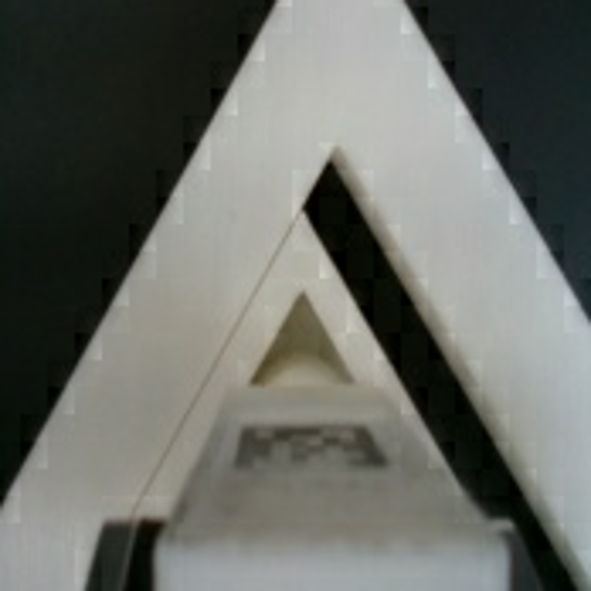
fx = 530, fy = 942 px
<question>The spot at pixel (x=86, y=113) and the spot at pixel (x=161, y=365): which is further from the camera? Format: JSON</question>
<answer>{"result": "spot at pixel (x=86, y=113)"}</answer>
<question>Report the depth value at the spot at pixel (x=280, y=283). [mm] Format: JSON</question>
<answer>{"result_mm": 107}</answer>
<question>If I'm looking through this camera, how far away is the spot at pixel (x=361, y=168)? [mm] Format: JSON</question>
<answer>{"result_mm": 106}</answer>
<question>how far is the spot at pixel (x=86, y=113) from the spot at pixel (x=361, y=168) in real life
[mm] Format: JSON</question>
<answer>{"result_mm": 72}</answer>
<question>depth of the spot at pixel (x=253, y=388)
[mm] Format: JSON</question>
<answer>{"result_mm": 107}</answer>
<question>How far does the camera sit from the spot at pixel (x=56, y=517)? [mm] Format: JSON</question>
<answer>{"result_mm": 109}</answer>
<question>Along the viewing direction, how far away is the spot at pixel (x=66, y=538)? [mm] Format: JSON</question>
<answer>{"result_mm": 110}</answer>
